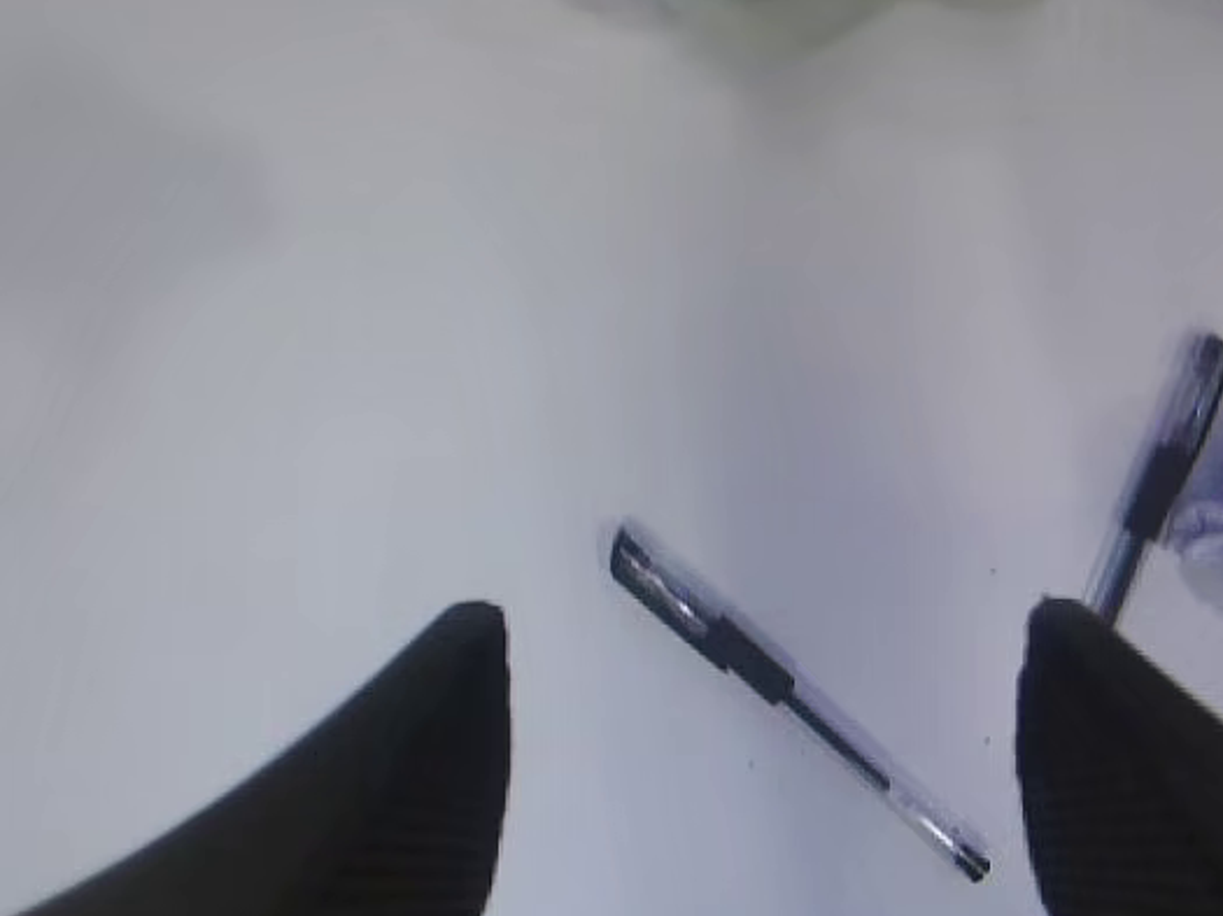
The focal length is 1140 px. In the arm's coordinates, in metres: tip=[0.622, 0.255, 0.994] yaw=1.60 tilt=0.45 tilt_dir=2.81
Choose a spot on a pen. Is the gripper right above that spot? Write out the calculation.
Pen: at (655, 583)
Where the gripper would land: (633, 522)
Error right in the picture ≈ 0.007 m
Error up in the picture ≈ -0.017 m
Picture right, in the arm's axes = (cos(yaw), sin(yaw)) = (cos(1.60), sin(1.60)) = (-0.029, 1.000)
Picture up, in the arm's axes = (-sin(yaw), cos(yaw)) = (-1.000, -0.029)
Move = error right · picture right + error up · picture up = 0.007 · (-0.029, 1.000) + (-0.017) · (-1.000, -0.029) = (0.017, 0.007) m
Goal = tip + move = (0.622, 0.255) + (0.017, 0.007) = (0.639, 0.262) m
Length of the move = √(0.017² + 0.007²) = 0.018 m
Lined up (within 0.02 m)? 0.018 < 0.02, so yes
